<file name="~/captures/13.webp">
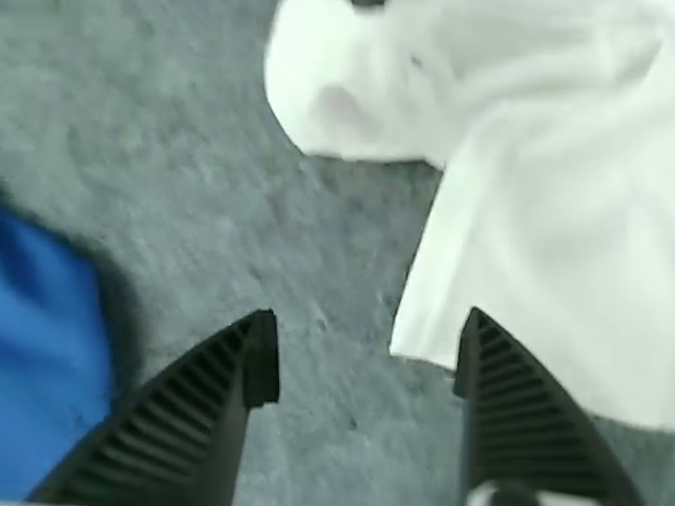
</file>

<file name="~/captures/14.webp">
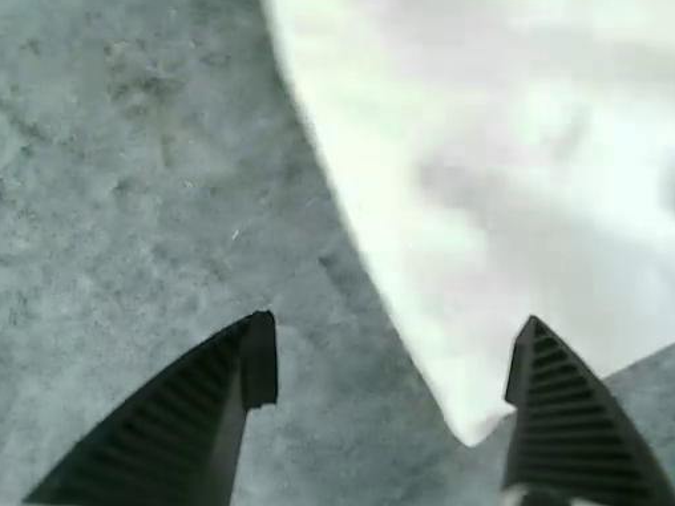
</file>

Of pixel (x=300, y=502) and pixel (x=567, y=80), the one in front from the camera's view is pixel (x=567, y=80).
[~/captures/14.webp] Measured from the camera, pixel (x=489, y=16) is 17cm away.
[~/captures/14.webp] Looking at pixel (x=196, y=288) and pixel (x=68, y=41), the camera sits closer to pixel (x=68, y=41).
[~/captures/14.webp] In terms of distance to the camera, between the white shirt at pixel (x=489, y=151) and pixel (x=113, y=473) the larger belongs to the white shirt at pixel (x=489, y=151).
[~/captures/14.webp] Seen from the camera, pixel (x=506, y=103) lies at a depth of 18cm.
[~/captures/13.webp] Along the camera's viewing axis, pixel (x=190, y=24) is 21cm out.
